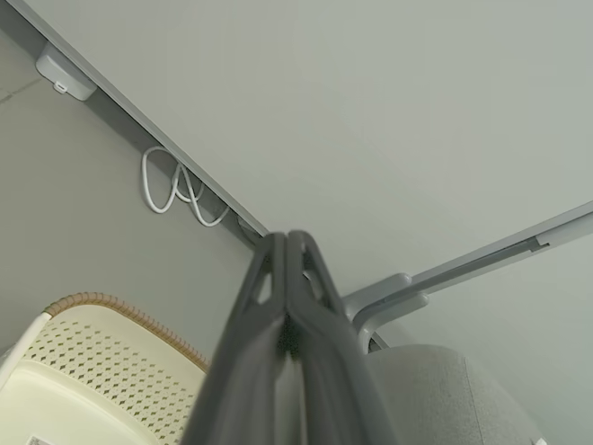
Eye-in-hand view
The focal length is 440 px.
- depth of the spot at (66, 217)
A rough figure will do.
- It's roughly 622 mm from the lens.
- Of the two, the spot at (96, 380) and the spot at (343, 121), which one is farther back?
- The spot at (343, 121), I'd say.
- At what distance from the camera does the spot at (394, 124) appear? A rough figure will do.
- Close to 706 mm.
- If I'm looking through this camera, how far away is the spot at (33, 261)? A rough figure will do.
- 556 mm or so.
